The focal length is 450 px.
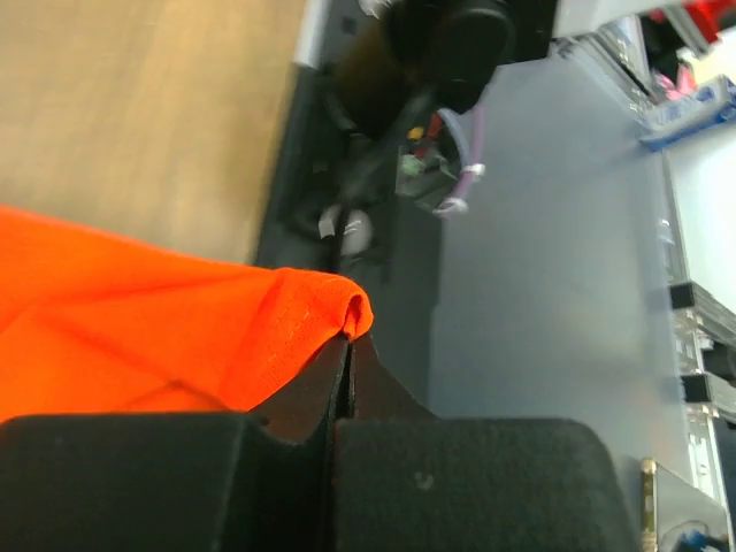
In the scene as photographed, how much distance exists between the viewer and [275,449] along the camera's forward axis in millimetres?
42

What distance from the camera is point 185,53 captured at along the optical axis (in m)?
0.222

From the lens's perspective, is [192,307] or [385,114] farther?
[385,114]

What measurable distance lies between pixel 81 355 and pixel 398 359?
0.157 metres

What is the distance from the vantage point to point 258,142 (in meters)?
0.237

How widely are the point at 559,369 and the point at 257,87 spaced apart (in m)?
0.304

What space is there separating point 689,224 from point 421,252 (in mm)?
562

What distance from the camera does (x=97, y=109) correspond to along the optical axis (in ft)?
0.624

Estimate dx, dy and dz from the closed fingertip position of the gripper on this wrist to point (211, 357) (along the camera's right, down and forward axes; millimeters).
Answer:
(-58, 13, 29)

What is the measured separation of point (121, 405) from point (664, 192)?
726 millimetres

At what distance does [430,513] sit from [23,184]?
200mm

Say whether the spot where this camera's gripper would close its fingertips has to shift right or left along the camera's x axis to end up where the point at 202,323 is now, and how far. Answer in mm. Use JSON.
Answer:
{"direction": "left", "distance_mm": 60}

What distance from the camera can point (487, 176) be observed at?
1.206 feet

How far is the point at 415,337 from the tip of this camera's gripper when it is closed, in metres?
0.128

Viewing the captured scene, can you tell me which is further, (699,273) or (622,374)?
(699,273)

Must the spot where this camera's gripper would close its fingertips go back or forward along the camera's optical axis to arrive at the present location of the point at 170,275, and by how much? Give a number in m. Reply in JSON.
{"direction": "forward", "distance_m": 0.025}

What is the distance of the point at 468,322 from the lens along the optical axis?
30.7 cm

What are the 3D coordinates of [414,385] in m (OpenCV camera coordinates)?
(0.025, 0.060, 0.263)

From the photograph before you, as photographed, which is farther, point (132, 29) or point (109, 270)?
point (132, 29)

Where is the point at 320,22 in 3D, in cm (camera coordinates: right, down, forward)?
(-3.3, -16.5, 28.4)

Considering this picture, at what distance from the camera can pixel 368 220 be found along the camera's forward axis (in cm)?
26.9

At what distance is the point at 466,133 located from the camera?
0.365 m

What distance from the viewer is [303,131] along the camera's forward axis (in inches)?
9.97

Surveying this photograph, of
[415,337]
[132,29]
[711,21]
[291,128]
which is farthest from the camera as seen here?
[711,21]

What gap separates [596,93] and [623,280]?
0.840 feet

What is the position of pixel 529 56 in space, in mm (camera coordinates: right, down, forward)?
(72, -102, 203)

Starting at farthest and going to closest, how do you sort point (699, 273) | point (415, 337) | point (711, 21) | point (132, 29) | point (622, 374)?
point (711, 21), point (699, 273), point (622, 374), point (415, 337), point (132, 29)
